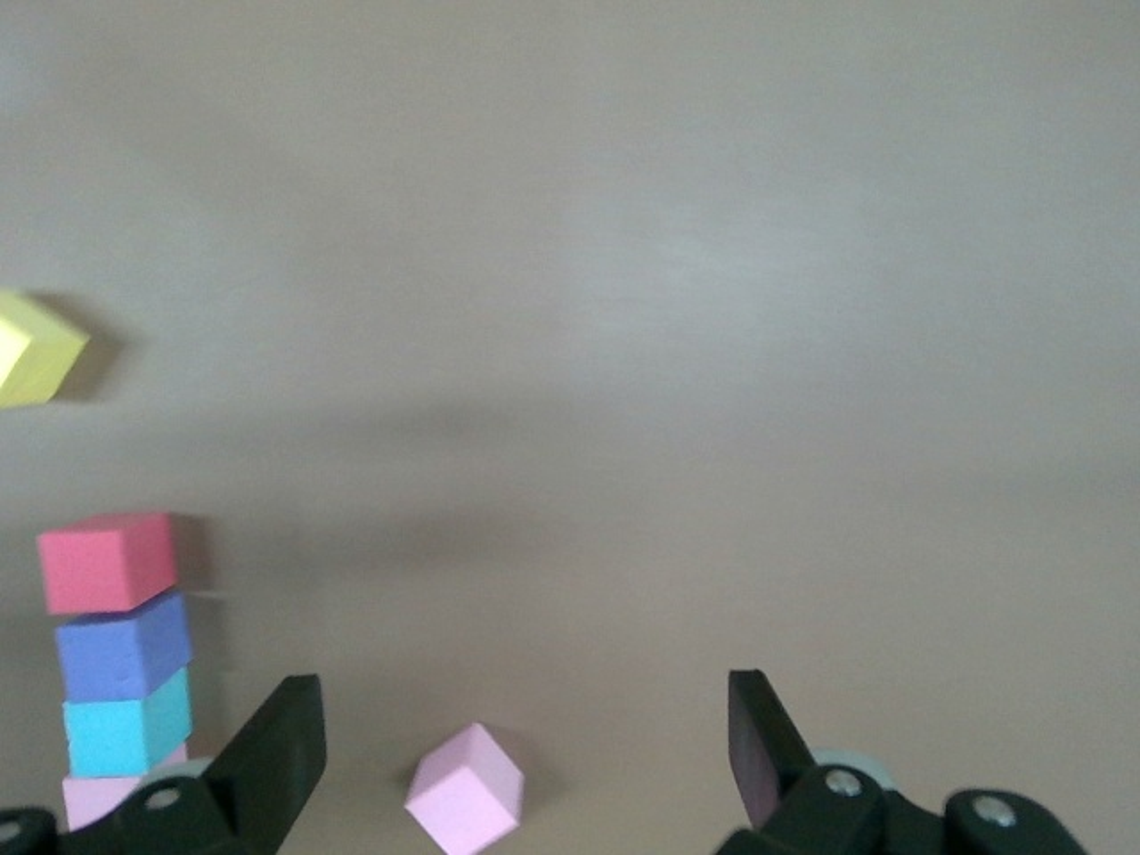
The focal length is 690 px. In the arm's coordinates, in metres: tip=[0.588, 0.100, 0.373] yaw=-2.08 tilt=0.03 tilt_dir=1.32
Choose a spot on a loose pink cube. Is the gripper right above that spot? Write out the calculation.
Loose pink cube: pixel (467, 786)
Spot straight below the gripper: (572, 447)
Gap right in the image: about -0.078 m
Gap up in the image: about -0.245 m
Image right, in the arm's axes = (cos(yaw), sin(yaw)) = (cos(-2.08), sin(-2.08)) = (-0.487, -0.873)
Image up, in the arm's axes = (-sin(yaw), cos(yaw)) = (0.873, -0.487)
Move = gap right * image right + gap up * image up = -0.078 * (-0.487, -0.873) + (-0.245) * (0.873, -0.487) = (-0.176, 0.187) m
Goal = tip + move = (0.588, 0.100) + (-0.176, 0.187) = (0.412, 0.287) m
Distance to move = sqrt((-0.176)^2 + 0.187^2) = 0.257 m
Lined up (within 0.02 m)? 0.257 >= 0.02, so no
